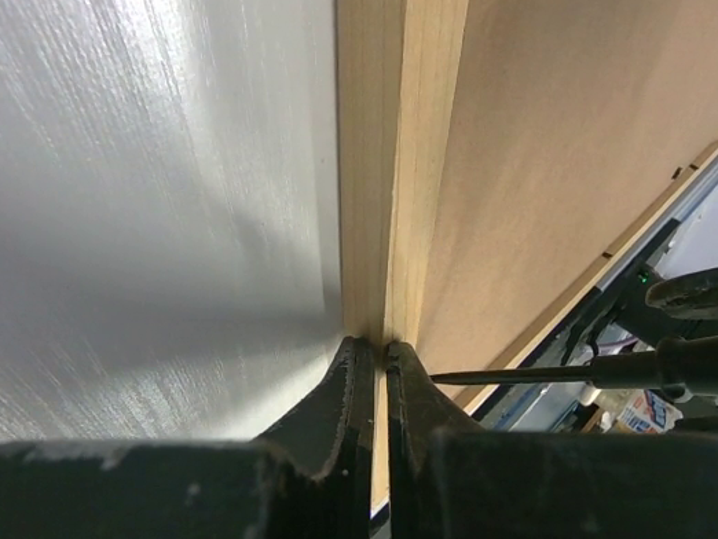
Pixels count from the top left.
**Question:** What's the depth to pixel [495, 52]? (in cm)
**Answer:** roughly 12.4 cm

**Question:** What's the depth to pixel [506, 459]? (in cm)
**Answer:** roughly 3.2 cm

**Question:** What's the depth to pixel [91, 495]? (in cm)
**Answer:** roughly 3.2 cm

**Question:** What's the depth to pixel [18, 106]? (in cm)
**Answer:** roughly 6.4 cm

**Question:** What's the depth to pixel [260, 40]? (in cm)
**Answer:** roughly 8.0 cm

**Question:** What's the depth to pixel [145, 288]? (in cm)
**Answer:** roughly 9.2 cm

